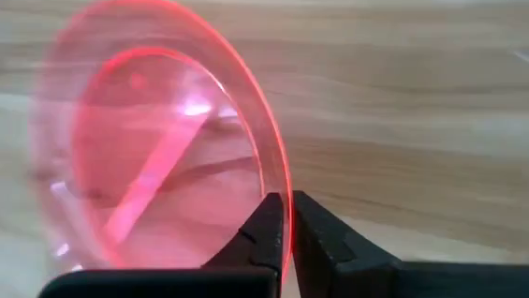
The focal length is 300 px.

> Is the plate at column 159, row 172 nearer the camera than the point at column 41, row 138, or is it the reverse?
the plate at column 159, row 172
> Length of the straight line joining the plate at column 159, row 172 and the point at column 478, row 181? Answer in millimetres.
137 mm
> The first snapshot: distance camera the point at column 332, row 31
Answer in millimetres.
120 mm
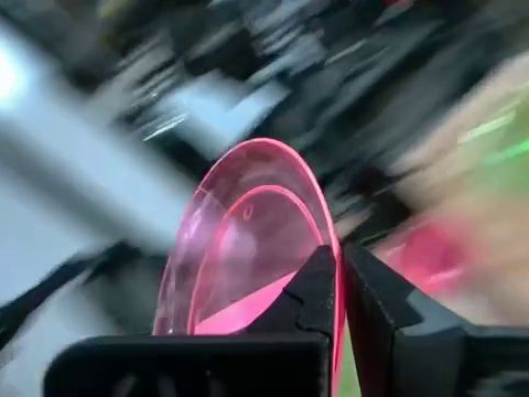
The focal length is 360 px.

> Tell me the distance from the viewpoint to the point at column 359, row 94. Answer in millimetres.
871 mm
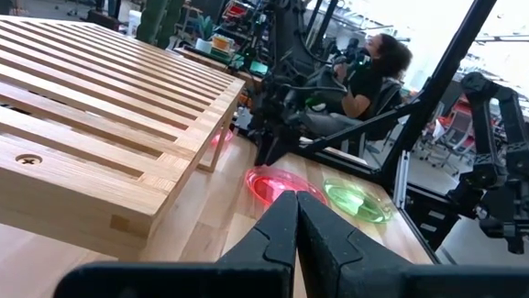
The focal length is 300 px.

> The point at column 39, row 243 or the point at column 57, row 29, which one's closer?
the point at column 39, row 243
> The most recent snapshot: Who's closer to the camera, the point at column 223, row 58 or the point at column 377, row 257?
the point at column 377, row 257
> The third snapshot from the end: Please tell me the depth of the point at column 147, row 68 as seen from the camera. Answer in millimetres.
144 mm
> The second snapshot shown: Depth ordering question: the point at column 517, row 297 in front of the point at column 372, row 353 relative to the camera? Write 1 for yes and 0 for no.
0
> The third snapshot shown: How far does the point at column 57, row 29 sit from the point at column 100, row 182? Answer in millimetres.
307 mm
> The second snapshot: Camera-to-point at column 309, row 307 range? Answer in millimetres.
66 mm
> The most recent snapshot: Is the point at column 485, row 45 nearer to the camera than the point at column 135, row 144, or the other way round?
the point at column 135, row 144
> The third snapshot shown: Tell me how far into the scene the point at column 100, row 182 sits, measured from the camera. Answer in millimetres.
142 mm
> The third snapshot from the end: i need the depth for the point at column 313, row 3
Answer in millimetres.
120 mm
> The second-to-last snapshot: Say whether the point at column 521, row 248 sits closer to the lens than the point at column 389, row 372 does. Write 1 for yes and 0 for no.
0
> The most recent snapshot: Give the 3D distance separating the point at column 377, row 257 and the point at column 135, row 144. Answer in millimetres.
166 mm
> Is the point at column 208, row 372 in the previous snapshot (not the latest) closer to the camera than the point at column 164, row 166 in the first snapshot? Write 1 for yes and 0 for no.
1
